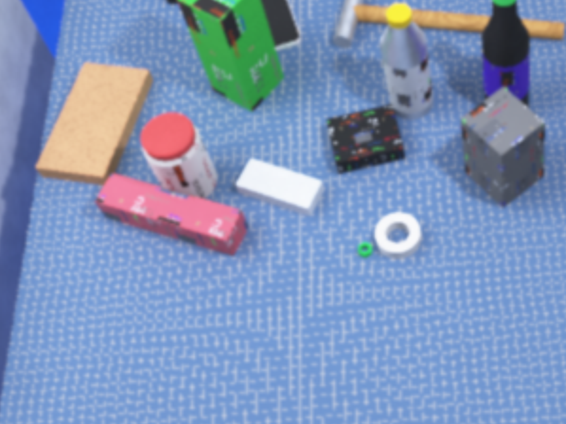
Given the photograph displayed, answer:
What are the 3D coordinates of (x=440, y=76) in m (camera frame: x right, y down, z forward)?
(0.214, -0.186, 1.459)

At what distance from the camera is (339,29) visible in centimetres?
150.1

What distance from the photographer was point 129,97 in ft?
4.942

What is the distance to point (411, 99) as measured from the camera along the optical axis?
1.392 metres

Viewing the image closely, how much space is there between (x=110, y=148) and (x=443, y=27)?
1.576 feet

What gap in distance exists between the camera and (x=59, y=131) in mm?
1498

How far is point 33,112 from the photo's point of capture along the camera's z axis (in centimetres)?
172.8

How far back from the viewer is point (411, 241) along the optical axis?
1.317 meters

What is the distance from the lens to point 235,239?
1366 mm

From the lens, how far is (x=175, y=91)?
5.018 feet

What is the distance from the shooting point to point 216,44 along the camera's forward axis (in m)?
1.385

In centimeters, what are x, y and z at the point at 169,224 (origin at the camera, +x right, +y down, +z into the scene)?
(-13.8, 1.4, 137.1)

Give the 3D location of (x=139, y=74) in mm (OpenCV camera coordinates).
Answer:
(-196, -191, 1524)
